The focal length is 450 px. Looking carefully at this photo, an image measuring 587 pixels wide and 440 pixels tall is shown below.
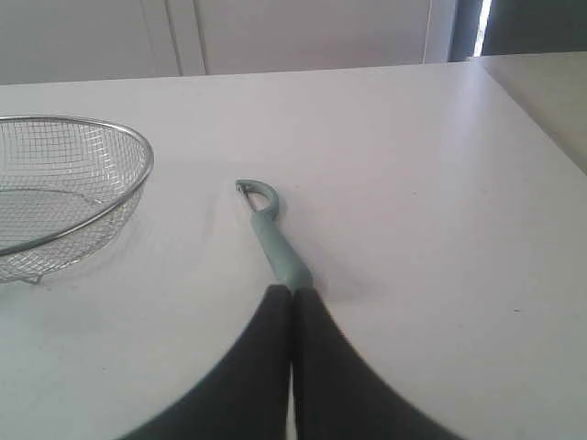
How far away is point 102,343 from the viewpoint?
0.310m

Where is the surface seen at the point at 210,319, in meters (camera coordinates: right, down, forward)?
(-0.057, 0.083, 0.317)

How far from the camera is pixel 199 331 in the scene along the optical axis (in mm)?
310

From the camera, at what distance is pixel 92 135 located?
0.446 m

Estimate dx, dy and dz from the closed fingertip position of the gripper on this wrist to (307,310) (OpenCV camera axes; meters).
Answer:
(0.004, -0.008, -0.021)

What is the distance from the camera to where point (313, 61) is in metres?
0.808

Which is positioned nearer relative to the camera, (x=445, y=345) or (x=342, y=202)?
(x=445, y=345)

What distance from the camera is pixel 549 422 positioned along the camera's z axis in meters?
0.239

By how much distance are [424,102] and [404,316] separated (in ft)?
1.076

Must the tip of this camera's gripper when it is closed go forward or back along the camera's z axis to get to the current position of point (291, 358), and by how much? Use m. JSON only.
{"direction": "back", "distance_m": 0.027}

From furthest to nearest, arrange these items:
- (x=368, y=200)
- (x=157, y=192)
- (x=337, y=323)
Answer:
(x=157, y=192) > (x=368, y=200) > (x=337, y=323)

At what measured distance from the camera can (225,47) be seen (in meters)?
0.794

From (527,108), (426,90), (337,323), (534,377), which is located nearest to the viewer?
(534,377)

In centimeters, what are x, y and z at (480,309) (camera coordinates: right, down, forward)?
(12.4, 7.2, 30.1)

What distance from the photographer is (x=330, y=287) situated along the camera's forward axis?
329mm

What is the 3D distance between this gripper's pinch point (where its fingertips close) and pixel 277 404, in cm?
5.0

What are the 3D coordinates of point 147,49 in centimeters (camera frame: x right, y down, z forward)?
(-25.3, -26.3, 79.2)

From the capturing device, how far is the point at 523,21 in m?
0.768

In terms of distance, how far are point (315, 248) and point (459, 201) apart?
135mm

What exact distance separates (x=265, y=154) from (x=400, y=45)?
1.412ft

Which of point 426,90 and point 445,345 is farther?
point 426,90

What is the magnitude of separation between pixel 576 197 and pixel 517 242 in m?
0.083

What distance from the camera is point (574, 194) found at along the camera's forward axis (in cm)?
38.5

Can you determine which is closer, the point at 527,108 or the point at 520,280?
the point at 520,280

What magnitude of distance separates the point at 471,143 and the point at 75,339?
398 mm

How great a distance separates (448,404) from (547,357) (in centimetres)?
7.0

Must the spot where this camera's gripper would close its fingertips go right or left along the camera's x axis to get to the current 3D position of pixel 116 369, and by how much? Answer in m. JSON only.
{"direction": "left", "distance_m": 0.112}
